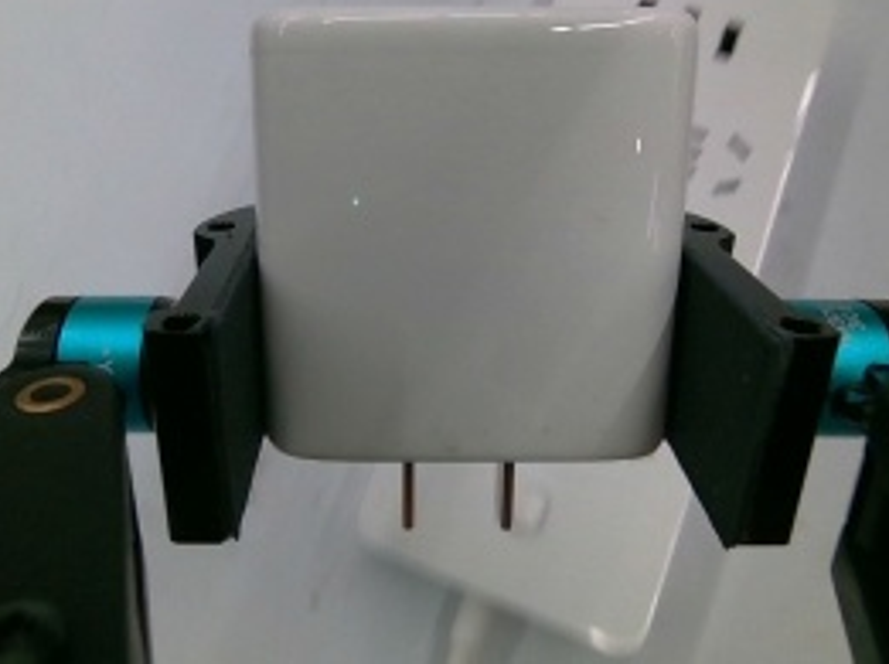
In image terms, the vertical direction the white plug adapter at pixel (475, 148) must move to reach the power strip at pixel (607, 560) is down.
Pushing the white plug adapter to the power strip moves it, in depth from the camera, farther
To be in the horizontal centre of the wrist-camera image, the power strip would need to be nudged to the left.
